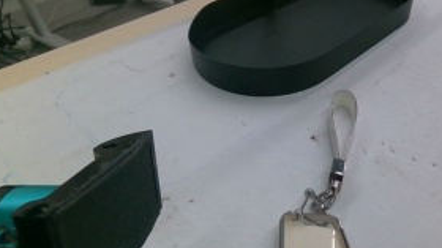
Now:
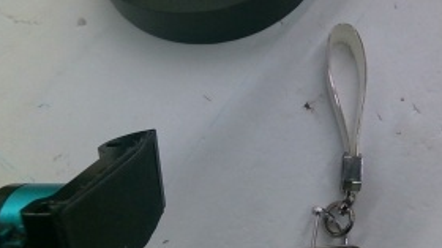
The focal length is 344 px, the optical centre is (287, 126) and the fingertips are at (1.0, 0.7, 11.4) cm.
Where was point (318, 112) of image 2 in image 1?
[320, 142]
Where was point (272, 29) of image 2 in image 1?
[297, 94]
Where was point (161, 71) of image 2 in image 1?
[216, 106]
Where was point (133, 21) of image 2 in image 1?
[205, 76]
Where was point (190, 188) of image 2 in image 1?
[218, 172]
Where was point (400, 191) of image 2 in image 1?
[374, 196]
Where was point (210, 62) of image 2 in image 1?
[250, 106]
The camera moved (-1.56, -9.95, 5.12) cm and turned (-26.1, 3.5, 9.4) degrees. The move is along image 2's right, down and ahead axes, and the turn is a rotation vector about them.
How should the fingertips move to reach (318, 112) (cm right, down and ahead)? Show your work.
In image 1: (320, 142)
Lens distortion: small
Without the rotation = (320, 142) rotated by (26.1, -3.5, -9.4) degrees = (289, -27)
Disparity in y = -27 - 112 = -139 px
Pixels from centre = -27 - 126 = -153 px
Depth = (focal length · move down - pixels from centre · move ahead) / disparity = (344 · (-9.95) - (-153) · 5.12) / (-139) = (-3422.8 - (-783.36)) / (-139) = -2639.44 / (-139) = 19.0 cm
Right of the camera = (x - centre x) · depth / focal length = (318 - 287) · 19.0 / 344 = 1.7 cm
Down from the camera = (y - centre y) · depth / focal length = (112 - 126) · 19.0 / 344 = -0.8 cm
From the fingertips = (right, down, depth) - fingertips = (1.7, -0.8, 19.0) - (1.0, 0.7, 11.4) = (0.7, -1.5, 7.6) cm
Between the fingers? no
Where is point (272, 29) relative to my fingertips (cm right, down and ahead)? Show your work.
In image 1: (297, 94)
Lens distortion: small
Without the rotation = (297, 94) rotated by (26.1, -3.5, -9.4) degrees = (255, -83)
Disparity in y = -83 - 29 = -112 px
Pixels from centre = -83 - 126 = -209 px
Depth = (focal length · move down - pixels from centre · move ahead) / disparity = (344 · (-9.95) - (-209) · 5.12) / (-112) = (-3422.8 - (-1070.08)) / (-112) = -2352.72 / (-112) = 21.0 cm
Right of the camera = (x - centre x) · depth / focal length = (272 - 287) · 21.0 / 344 = -0.9 cm
Down from the camera = (y - centre y) · depth / focal length = (29 - 126) · 21.0 / 344 = -5.9 cm
From the fingertips = (right, down, depth) - fingertips = (-0.9, -5.9, 21.0) - (1.0, 0.7, 11.4) = (-1.9, -6.6, 9.6) cm
Between the fingers? no
